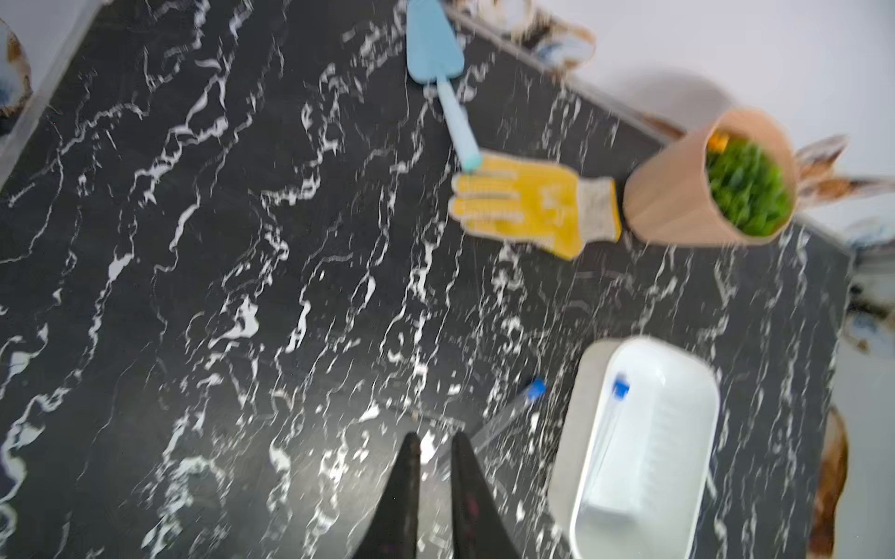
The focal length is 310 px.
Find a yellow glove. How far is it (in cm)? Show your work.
Position in the image: (523, 203)
Edge pixels: (527, 242), (548, 162)
Size in pixels = √((548 − 527)² + (242 − 162)²) = 83 px
Physical size ≈ 10.6 cm
Distance = focal length × physical size / size in pixels = 310 × 10.6 / 83 = 39.6 cm
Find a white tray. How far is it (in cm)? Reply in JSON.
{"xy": [581, 387], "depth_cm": 38.3}
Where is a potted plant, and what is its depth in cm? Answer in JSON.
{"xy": [702, 184], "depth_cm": 31.4}
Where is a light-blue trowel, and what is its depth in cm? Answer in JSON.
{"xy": [434, 48], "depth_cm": 37.0}
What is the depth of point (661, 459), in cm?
40.2
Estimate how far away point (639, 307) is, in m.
0.437
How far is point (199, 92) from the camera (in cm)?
32.6
